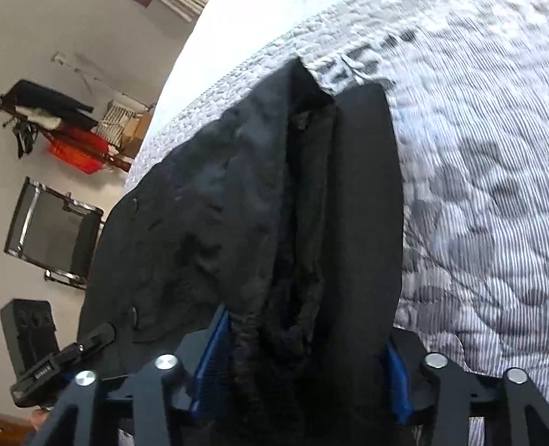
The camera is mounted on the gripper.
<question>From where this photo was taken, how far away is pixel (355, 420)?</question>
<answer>About 0.088 m.</answer>
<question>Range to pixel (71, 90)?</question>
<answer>About 1.795 m.</answer>
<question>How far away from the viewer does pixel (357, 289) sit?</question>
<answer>About 0.102 m.</answer>
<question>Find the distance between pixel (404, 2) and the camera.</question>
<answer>About 0.220 m.</answer>
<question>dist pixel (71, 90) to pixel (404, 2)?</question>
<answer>About 2.581 m.</answer>
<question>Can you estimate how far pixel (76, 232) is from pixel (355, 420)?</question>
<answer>About 2.226 m.</answer>
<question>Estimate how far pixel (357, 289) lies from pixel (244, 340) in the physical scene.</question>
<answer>About 0.047 m.</answer>
